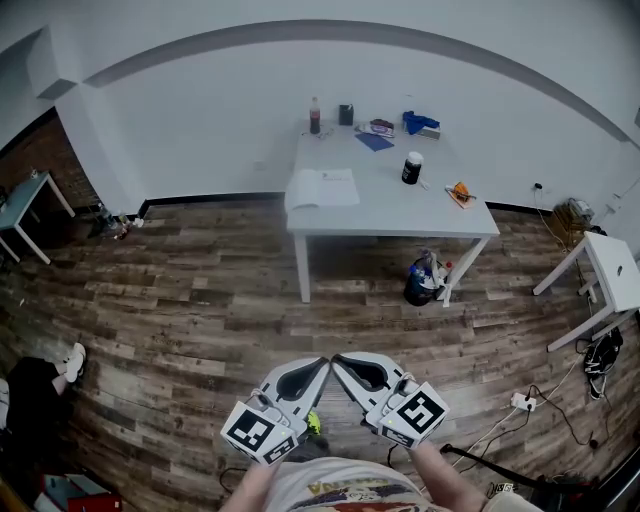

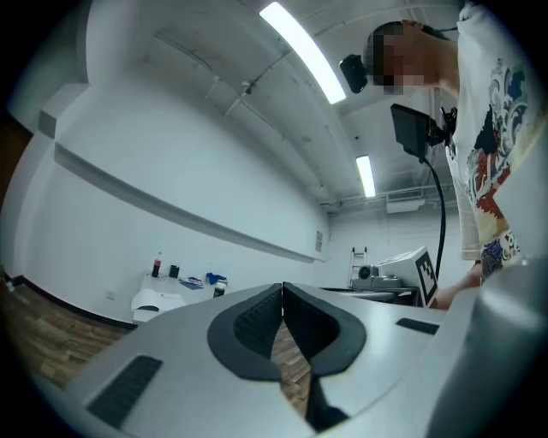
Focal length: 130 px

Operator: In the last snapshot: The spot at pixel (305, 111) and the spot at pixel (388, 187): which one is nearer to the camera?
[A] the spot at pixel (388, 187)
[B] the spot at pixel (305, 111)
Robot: [B]
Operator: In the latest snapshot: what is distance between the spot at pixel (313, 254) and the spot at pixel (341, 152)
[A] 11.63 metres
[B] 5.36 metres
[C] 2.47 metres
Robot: [C]
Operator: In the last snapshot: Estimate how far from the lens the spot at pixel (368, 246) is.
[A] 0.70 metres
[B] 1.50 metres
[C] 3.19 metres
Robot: [C]
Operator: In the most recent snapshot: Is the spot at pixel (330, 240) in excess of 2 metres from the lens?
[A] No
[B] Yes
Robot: [B]
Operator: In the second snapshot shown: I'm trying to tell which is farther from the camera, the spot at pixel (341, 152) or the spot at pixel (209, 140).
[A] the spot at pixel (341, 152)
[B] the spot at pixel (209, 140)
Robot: [A]
